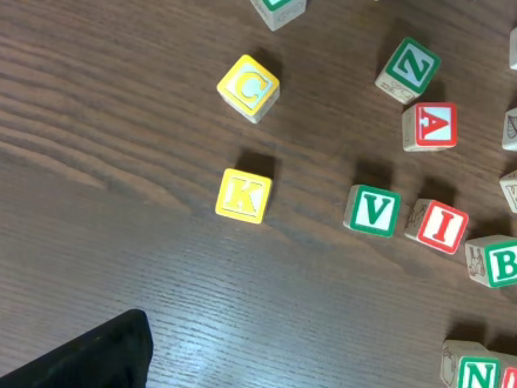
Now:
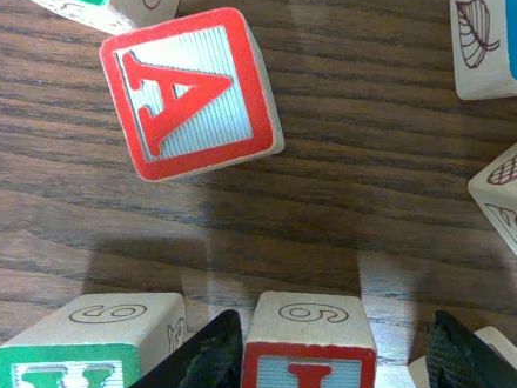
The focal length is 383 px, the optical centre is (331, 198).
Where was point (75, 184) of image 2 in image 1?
[362, 144]
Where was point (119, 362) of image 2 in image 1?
[394, 199]
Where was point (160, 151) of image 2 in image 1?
[424, 137]
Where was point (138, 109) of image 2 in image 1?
[420, 124]
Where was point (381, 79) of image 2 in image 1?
[476, 134]
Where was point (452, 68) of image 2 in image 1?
[502, 137]
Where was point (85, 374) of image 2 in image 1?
[382, 200]
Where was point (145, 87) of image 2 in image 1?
[424, 119]
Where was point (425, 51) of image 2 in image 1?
[493, 128]
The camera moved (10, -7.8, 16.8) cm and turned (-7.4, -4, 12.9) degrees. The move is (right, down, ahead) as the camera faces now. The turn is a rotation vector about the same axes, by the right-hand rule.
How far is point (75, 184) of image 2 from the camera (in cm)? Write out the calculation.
Same point in image 1: (362, 144)
Lens distortion: small
Corrected for the turn = (362, 144) rotated by (7.4, 4, -12.9) degrees = (371, 83)
Disparity in x = 371 - 75 = 296 px
Pixels from centre = 371 - 331 = 40 px
Depth = (focal length * move right - pixels from centre * move ahead) / disparity = (383 * 10 - 40 * 16.8) / 296 = (3830 - 672) / 296 = 3158 / 296 = 10.7 cm
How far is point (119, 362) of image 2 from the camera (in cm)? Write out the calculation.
Same point in image 1: (394, 199)
Lens distortion: small
Corrected for the turn = (394, 199) rotated by (7.4, 4, -12.9) degrees = (415, 132)
Disparity in x = 415 - 119 = 296 px
Pixels from centre = 415 - 331 = 84 px
Depth = (focal length * move right - pixels from centre * move ahead) / disparity = (383 * 10 - 84 * 16.8) / 296 = (3830 - 1411.2) / 296 = 2418.8 / 296 = 8.2 cm
